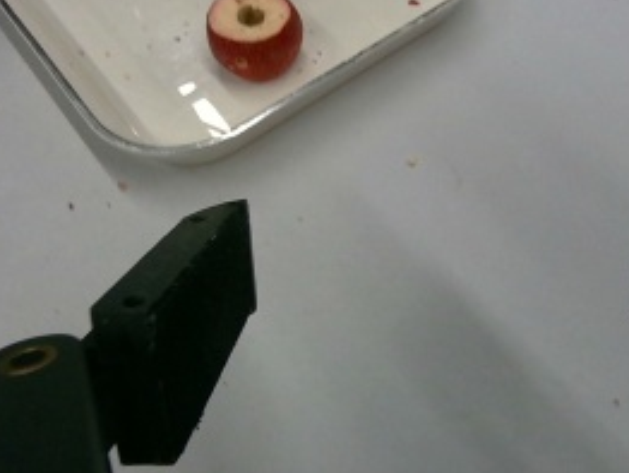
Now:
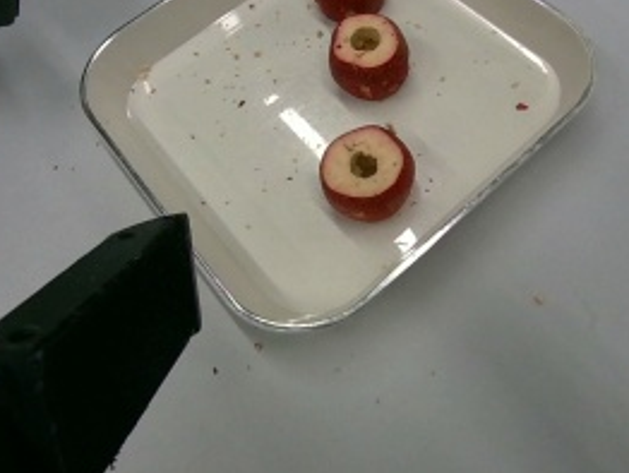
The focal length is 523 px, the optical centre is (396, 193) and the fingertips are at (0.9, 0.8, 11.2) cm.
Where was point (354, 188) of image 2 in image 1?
[238, 33]
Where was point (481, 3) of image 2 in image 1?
out of view
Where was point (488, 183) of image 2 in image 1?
[370, 46]
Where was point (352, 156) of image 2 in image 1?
[240, 8]
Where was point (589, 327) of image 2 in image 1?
[455, 189]
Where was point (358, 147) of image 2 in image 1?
[248, 0]
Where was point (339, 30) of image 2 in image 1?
out of view
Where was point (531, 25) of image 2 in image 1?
out of view
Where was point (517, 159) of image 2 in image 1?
[400, 28]
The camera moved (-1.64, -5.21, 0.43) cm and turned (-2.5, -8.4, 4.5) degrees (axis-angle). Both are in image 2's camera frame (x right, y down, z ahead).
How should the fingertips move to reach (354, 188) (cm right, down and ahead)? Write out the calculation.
In image 1: (238, 33)
Lens distortion: small
Corrected for the turn = (238, 33) rotated by (2.5, 8.4, -4.5) degrees = (305, 23)
Parallax in y = 23 - 188 = -165 px
Pixels from centre = 23 - 193 = -170 px
Depth = (focal length * move down - pixels from centre * move ahead) / parallax = (523 * (-5.21) - (-170) * 0.43) / (-165) = (-2724.83 - (-73.1)) / (-165) = -2651.73 / (-165) = 16.1 cm
Right of the camera = (x - centre x) * depth / focal length = (354 - 396) * 16.1 / 523 = -1.3 cm
Down from the camera = (y - centre y) * depth / focal length = (188 - 193) * 16.1 / 523 = -0.2 cm
From the fingertips = (right, down, depth) - fingertips = (-1.3, -0.2, 16.1) - (0.9, 0.8, 11.2) = (-2.2, -1.0, 4.9) cm
Between the fingers? no
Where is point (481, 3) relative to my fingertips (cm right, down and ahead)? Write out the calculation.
In image 1: out of view, so can't triangulate
Estimated depth: about 20.9 cm
Right of the camera = (x - centre x) * depth / focal length = (481 - 396) * 20.9 / 523 = 3.4 cm
Down from the camera = (y - centre y) * depth / focal length = (3 - 193) * 20.9 / 523 = -7.6 cm
From the fingertips = (right, down, depth) - fingertips = (3.4, -7.6, 20.9) - (0.9, 0.8, 11.2) = (2.5, -8.4, 9.7) cm
Between the fingers? no
